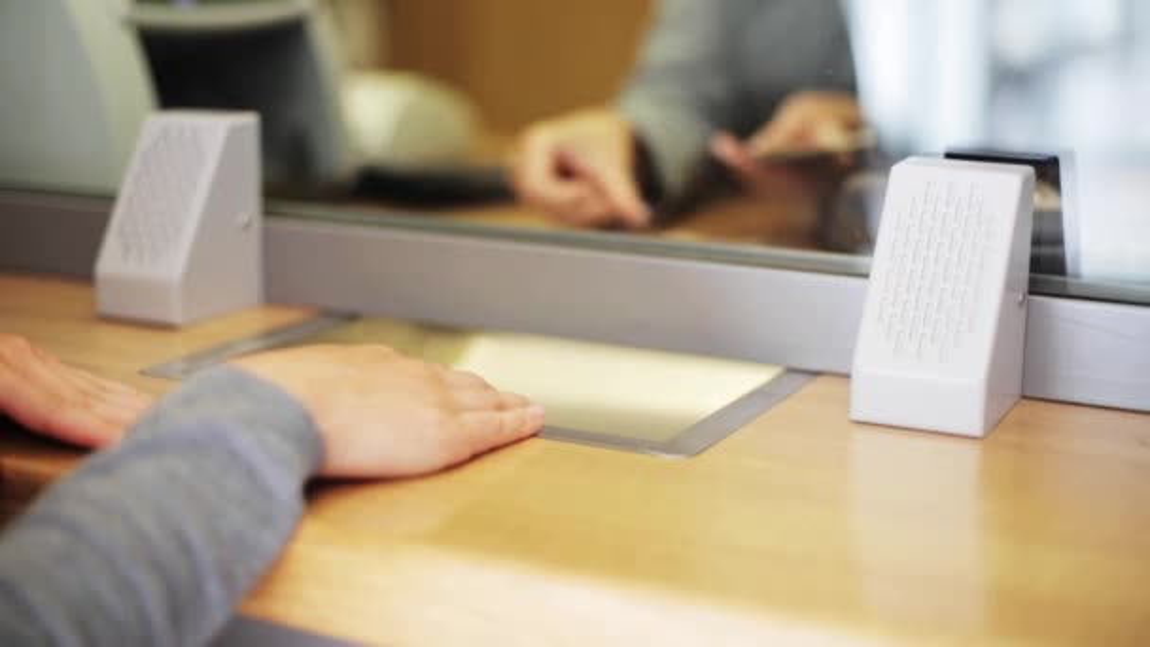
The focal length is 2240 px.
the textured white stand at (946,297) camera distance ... 1.21 m.
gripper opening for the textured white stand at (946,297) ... 0.09 m.
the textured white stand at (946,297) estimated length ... 0.14 m.
